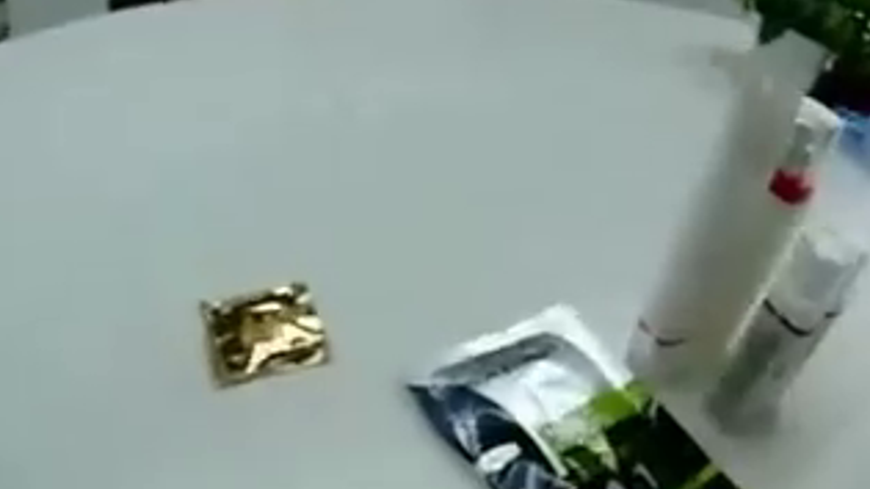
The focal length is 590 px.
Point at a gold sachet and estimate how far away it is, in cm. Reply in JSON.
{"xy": [266, 330], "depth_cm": 30.8}
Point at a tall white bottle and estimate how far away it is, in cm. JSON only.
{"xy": [719, 219], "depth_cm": 23.9}
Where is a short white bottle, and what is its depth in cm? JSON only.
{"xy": [788, 316], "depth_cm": 24.0}
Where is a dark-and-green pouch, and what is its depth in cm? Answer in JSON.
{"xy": [578, 465], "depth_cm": 26.8}
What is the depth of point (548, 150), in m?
0.509
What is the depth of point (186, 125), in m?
0.468
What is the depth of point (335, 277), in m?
0.346
